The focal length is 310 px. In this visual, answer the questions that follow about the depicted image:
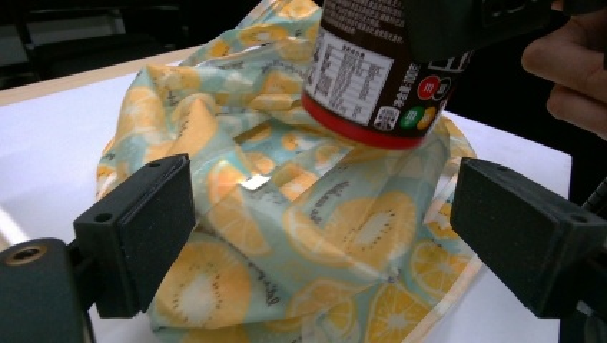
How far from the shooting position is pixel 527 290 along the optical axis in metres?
0.072

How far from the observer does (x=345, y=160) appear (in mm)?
165

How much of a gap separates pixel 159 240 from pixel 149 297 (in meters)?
0.014

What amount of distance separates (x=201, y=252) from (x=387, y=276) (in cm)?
8.2

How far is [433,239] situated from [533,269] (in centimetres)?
16.8

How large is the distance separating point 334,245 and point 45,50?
1257mm

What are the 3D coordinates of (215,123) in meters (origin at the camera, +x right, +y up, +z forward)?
(-0.041, 0.022, 0.145)

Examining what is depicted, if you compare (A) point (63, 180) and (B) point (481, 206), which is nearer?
(B) point (481, 206)

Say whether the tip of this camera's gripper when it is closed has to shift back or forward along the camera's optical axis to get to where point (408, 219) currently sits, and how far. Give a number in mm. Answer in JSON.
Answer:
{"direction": "forward", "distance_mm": 23}

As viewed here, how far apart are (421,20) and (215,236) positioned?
0.113 m

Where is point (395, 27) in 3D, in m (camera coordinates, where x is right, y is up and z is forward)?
(0.032, 0.051, 0.108)

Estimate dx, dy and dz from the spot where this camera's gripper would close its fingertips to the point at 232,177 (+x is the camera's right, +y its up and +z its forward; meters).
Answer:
(-0.039, -0.001, 0.014)

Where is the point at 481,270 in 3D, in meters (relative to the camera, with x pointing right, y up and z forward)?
(0.131, -0.073, 0.227)

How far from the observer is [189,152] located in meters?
0.131

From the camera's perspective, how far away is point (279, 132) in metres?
0.320

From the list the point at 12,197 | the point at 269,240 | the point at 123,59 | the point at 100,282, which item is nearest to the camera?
the point at 100,282

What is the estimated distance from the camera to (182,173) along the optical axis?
0.298ft

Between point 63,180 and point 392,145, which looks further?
point 63,180

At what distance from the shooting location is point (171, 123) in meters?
0.170

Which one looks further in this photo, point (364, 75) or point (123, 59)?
point (123, 59)

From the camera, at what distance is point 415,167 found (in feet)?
0.522

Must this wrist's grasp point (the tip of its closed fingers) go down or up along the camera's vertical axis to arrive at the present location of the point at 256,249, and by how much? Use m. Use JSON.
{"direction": "down", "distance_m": 0.028}

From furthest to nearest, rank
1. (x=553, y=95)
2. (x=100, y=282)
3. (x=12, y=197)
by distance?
(x=12, y=197), (x=553, y=95), (x=100, y=282)

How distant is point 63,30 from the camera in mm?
1332

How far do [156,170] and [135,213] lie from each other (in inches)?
0.77

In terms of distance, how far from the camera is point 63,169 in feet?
0.863

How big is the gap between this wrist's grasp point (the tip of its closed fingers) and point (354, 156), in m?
0.057
